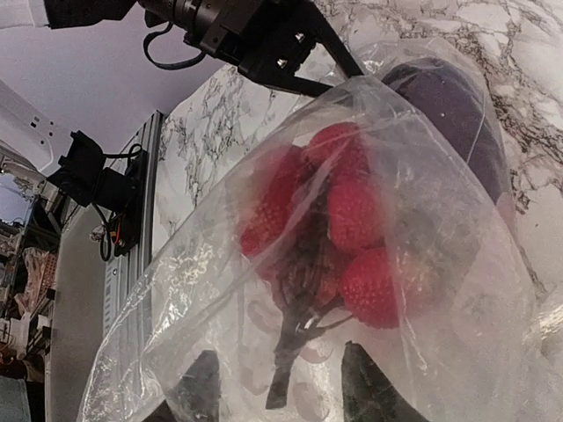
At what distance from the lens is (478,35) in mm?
190

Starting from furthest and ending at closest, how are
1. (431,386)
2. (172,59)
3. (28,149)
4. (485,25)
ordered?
(172,59), (28,149), (485,25), (431,386)

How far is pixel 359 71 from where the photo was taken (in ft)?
0.592

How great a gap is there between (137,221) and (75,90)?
35.7cm

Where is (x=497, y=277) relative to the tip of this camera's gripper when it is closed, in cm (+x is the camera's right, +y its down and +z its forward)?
(12.2, -1.4, 3.9)

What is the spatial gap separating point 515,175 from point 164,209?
0.385 m

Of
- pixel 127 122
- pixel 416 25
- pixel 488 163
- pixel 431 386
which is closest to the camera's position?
pixel 431 386

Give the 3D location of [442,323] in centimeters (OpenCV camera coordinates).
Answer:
(9.1, 6.2, 13.8)

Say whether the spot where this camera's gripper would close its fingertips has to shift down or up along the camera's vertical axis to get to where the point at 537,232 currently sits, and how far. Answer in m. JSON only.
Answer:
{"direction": "up", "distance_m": 0.038}

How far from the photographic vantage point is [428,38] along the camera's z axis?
223 mm

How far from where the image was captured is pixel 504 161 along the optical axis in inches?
5.99

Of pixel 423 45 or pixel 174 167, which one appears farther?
pixel 174 167

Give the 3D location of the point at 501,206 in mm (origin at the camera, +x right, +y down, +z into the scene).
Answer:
(135, -2, 145)

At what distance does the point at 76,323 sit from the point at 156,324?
0.322 m

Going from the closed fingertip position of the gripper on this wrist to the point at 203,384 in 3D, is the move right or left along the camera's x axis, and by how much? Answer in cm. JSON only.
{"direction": "left", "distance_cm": 2.0}

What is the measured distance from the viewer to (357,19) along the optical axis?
29.7 centimetres

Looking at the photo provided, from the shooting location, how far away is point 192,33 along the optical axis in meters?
0.189

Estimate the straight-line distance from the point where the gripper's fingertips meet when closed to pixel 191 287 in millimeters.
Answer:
211

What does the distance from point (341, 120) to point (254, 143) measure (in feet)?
0.501

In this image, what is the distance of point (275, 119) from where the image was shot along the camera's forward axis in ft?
1.025

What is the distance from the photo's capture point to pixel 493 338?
12.1cm

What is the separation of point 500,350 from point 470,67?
0.203 meters

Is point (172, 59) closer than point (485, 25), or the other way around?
point (485, 25)

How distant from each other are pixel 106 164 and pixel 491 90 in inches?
28.03

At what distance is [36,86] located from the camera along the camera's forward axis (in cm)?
47.3

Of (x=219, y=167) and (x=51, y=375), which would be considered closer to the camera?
(x=219, y=167)

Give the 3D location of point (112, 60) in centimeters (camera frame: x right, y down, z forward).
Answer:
(-31.2, -28.6, 48.0)
